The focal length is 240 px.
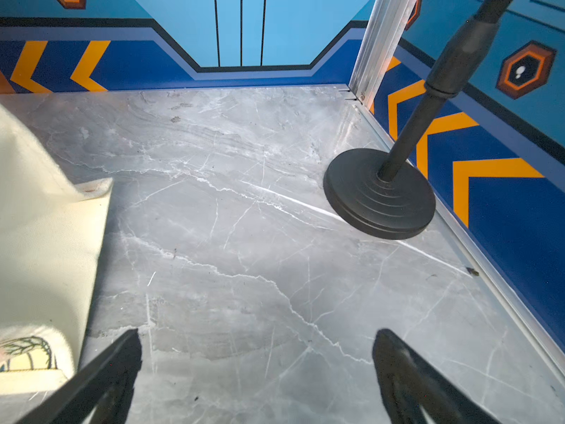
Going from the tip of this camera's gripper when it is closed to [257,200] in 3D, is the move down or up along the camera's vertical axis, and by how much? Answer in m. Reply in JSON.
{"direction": "up", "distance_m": 0.061}

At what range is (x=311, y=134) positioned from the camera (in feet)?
1.087

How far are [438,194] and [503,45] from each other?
166 millimetres

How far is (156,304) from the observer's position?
17.4 cm

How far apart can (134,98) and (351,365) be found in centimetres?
40.3

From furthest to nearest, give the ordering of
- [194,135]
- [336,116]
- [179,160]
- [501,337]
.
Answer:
[336,116], [194,135], [179,160], [501,337]

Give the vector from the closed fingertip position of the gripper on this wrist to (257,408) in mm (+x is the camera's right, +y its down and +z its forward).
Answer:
(-7, 65, 53)

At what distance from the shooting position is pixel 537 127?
10.02 inches

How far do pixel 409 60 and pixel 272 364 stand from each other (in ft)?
1.430

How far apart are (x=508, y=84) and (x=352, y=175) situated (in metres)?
0.182

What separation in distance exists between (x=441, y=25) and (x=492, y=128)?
15.1 centimetres

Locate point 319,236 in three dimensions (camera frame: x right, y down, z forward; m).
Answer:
(0.034, 0.022, 0.232)

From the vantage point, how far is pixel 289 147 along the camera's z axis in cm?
30.7

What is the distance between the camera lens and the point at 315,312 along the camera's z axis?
0.622 feet

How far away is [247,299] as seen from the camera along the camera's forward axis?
187 millimetres

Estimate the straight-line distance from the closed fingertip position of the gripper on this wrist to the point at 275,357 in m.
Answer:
0.084

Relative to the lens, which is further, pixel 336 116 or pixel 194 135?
pixel 336 116

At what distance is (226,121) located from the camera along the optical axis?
1.063 feet

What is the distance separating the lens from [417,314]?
7.94 inches

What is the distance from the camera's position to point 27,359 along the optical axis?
0.141 meters

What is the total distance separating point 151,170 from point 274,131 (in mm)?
164

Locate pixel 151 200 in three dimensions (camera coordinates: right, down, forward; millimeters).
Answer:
(-134, -11, 229)

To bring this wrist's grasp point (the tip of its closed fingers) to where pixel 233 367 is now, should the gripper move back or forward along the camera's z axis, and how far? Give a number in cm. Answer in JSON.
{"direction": "forward", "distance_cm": 6.3}

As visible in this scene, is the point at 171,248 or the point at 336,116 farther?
the point at 336,116

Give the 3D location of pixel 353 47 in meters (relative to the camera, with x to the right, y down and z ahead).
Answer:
(0.124, -0.272, 0.432)

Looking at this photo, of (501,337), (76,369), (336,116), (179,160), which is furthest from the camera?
(336,116)

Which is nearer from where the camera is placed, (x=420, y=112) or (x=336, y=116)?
(x=420, y=112)
